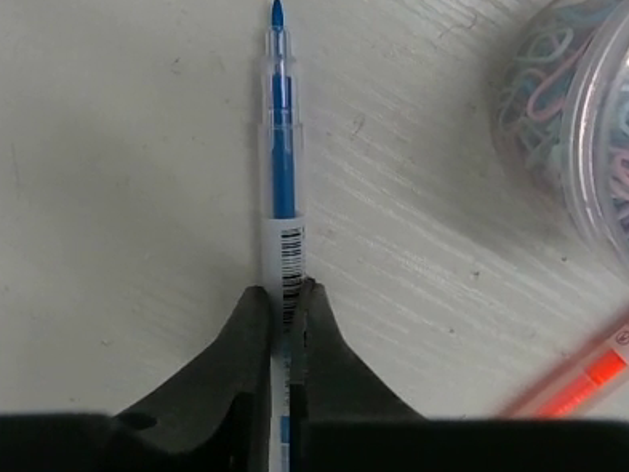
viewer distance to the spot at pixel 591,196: 9.7 cm
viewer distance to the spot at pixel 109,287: 15.2 cm
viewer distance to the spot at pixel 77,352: 15.7 cm
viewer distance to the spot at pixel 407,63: 13.7 cm
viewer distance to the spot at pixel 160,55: 13.7 cm
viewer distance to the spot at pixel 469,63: 13.6 cm
